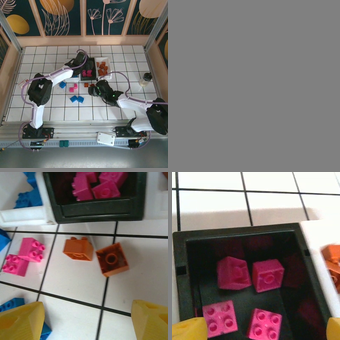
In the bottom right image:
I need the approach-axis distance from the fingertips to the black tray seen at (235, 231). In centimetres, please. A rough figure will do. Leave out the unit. 8
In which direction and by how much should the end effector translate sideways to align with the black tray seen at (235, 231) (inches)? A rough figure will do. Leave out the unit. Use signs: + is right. -1
